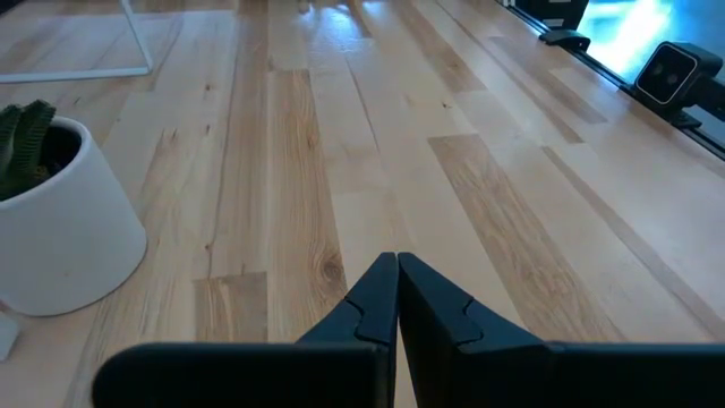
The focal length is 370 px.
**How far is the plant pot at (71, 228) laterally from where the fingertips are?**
Left: 14.7 centimetres.

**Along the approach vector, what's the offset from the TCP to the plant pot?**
5.9 centimetres.

